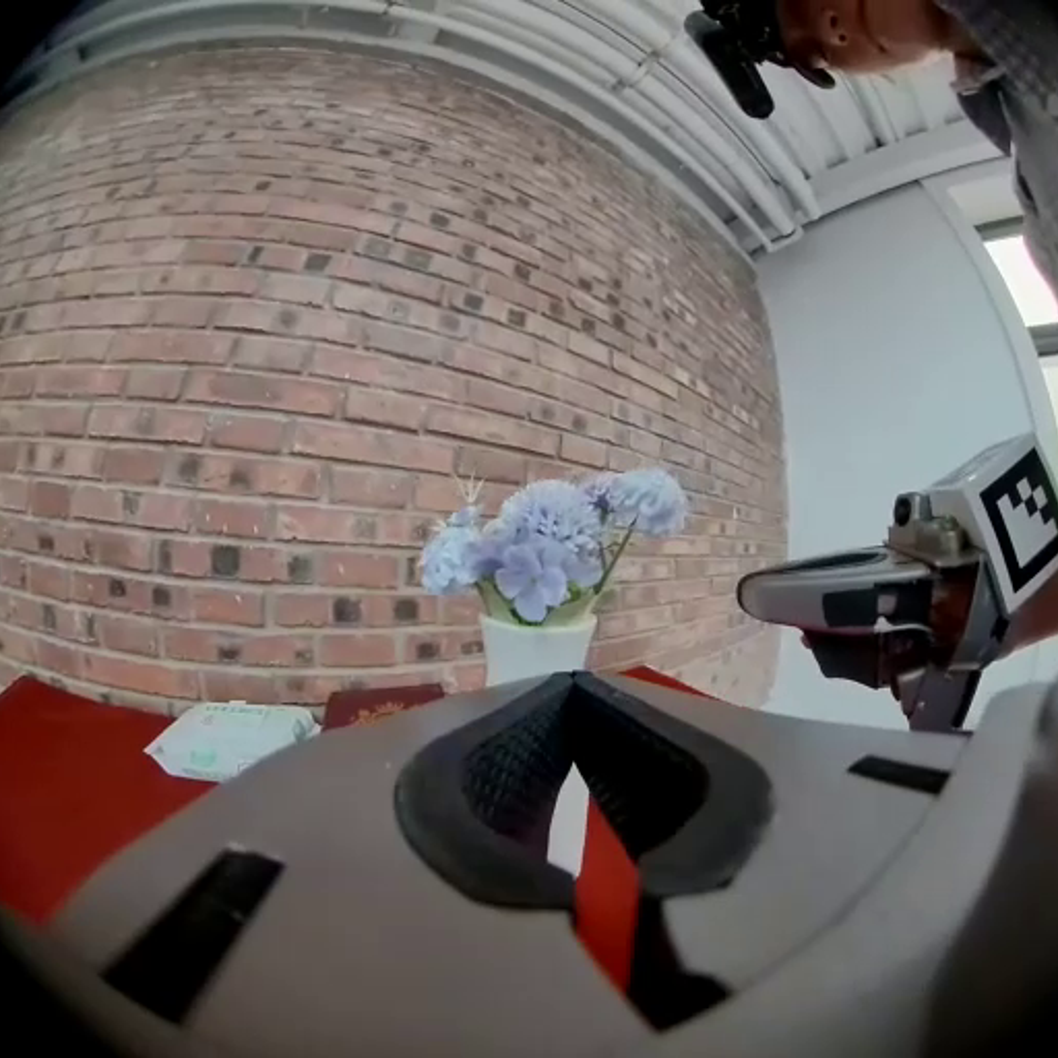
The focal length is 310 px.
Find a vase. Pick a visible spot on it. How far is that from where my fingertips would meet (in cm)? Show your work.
Where the fingertips would meet: at (584, 668), depth ≈ 11.0 cm
Vase: at (521, 651), depth ≈ 17.4 cm
Forward = object depth - fingertip depth = 17.4 - 11.0 = 6.4 cm
Right of the fingertips ≈ -3.2 cm
Down from the fingertips ≈ 2.1 cm
Straight-line distance = sqrt(forward^2 + right^2 + down^2) = sqrt(6.4^2 + (-3.2)^2 + 2.1^2) = 7.5 cm
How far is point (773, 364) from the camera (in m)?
1.20
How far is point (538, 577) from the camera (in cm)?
15.8
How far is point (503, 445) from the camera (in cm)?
51.0
